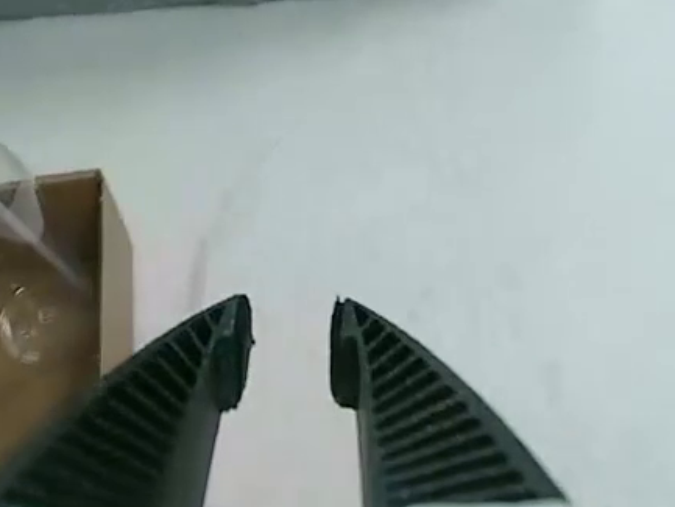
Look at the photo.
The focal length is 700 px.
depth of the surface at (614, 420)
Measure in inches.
10.4 in, roughly.
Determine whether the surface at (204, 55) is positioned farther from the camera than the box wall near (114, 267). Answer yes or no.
Yes
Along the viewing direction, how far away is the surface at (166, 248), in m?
Roughly 0.305 m from the viewpoint.
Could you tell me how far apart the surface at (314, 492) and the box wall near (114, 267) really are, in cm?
~10.7 cm
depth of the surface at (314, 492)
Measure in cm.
24.6 cm.
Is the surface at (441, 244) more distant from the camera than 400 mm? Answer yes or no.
No
